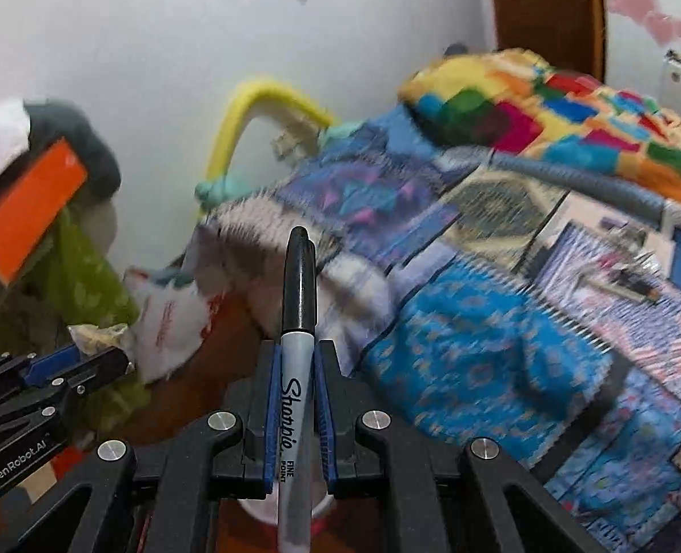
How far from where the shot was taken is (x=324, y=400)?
3.51 inches

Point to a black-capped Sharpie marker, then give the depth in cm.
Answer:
(300,281), 13.4 cm

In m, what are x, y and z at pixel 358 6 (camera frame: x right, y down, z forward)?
(0.126, -1.167, 1.209)

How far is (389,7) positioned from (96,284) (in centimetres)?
169.9

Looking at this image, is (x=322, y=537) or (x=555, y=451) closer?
(x=555, y=451)

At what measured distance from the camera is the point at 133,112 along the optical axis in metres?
0.80

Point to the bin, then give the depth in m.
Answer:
(253, 508), 0.475 m

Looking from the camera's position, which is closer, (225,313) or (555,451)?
(555,451)

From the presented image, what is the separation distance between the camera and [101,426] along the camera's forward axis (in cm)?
70.7

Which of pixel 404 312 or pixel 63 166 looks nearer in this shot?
pixel 404 312

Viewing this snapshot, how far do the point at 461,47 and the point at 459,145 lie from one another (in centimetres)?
157.6

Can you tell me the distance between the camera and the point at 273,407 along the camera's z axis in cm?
8.5

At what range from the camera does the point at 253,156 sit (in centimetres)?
117.9

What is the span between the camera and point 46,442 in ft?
0.34

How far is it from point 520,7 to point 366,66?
65.37 inches

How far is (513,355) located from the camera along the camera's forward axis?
330 mm

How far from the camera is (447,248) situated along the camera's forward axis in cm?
44.3

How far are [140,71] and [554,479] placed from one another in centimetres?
121.5

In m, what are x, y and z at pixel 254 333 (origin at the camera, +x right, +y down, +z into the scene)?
(-0.236, 0.160, 0.949)
